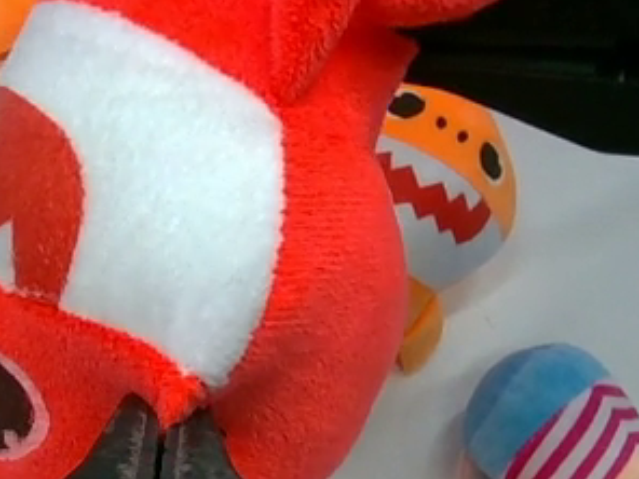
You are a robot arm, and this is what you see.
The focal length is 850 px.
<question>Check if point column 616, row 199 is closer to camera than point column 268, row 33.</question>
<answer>Nope.</answer>
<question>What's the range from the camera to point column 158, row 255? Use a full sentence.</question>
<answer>The distance from the camera to point column 158, row 255 comes out to 5.3 inches.</answer>
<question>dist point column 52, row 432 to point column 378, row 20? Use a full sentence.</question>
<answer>Point column 52, row 432 and point column 378, row 20 are 3.8 inches apart.</answer>
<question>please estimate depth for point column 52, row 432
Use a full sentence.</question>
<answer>Along the camera's viewing axis, point column 52, row 432 is 5.5 inches out.</answer>
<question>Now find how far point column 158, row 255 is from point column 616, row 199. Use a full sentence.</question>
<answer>The vector from point column 616, row 199 to point column 158, row 255 has a length of 19.9 inches.</answer>
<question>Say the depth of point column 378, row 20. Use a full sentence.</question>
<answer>Point column 378, row 20 has a depth from the camera of 6.5 inches.</answer>
